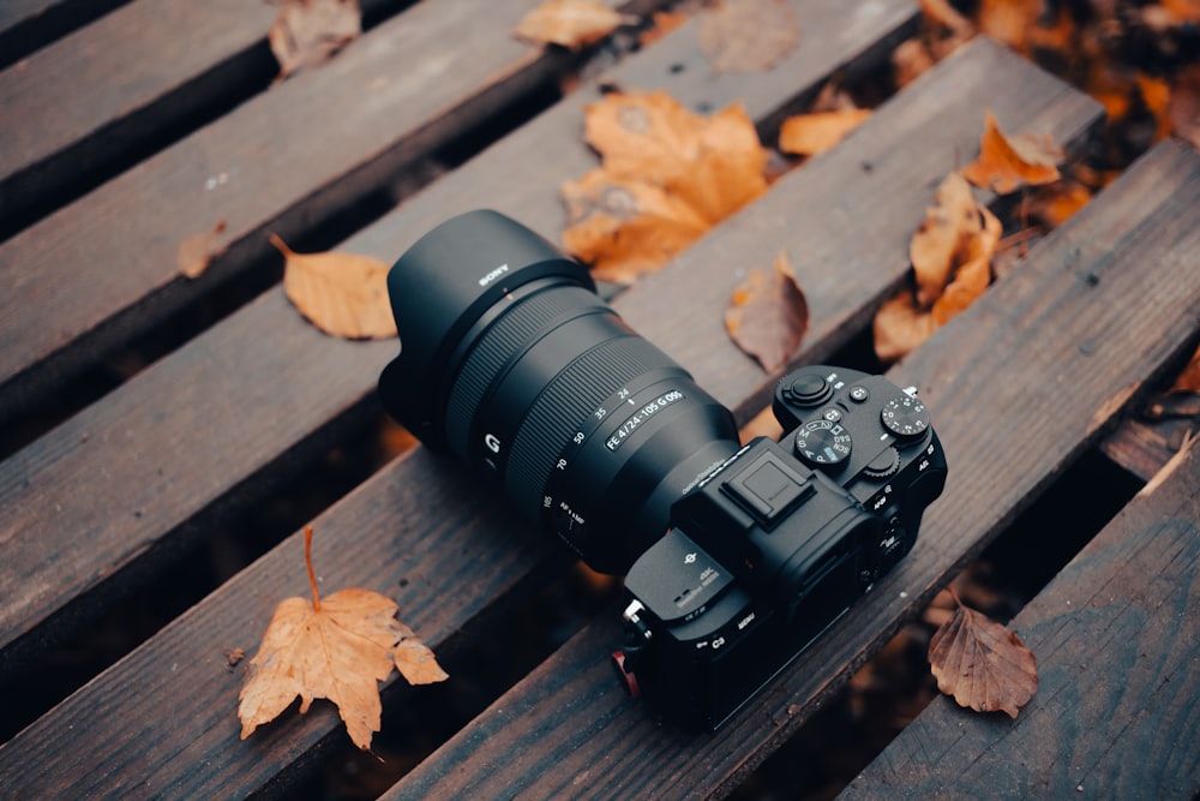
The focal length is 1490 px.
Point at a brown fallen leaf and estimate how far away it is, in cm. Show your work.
Location: (331, 658)
Edges: (243, 687), (415, 637)
Size in pixels = √((415 - 243)² + (687 - 637)²) = 179 px
Real size ≈ 6.6 cm
Distance from the camera = focal length × real size / size in pixels = 1490 × 6.6 / 179 = 54.9 cm
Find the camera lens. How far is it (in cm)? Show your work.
Location: (545, 387)
Edges: (405, 253), (667, 506)
Size in pixels = √((667 - 405)² + (506 - 253)²) = 364 px
Real size ≈ 13.3 cm
Distance from the camera = focal length × real size / size in pixels = 1490 × 13.3 / 364 = 54.4 cm
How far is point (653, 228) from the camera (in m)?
0.636
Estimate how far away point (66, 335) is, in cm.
60.9
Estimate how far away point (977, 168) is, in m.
0.640
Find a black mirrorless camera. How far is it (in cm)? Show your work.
Location: (658, 460)
Edges: (389, 278), (859, 595)
Size in pixels = √((859 - 389)² + (595 - 278)²) = 567 px
Real size ≈ 20.0 cm
Distance from the camera = focal length × real size / size in pixels = 1490 × 20.0 / 567 = 52.6 cm
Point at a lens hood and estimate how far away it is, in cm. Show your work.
Location: (456, 305)
Edges: (389, 411), (511, 221)
Size in pixels = √((511 - 389)² + (411 - 221)²) = 226 px
Real size ≈ 8.3 cm
Distance from the camera = focal length × real size / size in pixels = 1490 × 8.3 / 226 = 54.7 cm
